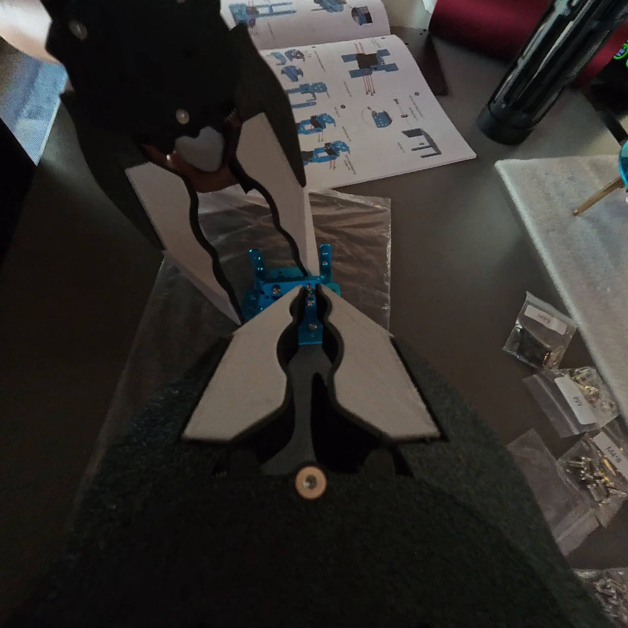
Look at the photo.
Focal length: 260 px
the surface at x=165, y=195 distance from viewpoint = 13.6 cm
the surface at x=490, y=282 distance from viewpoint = 21.6 cm
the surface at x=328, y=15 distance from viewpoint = 31.7 cm
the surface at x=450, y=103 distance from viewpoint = 29.5 cm
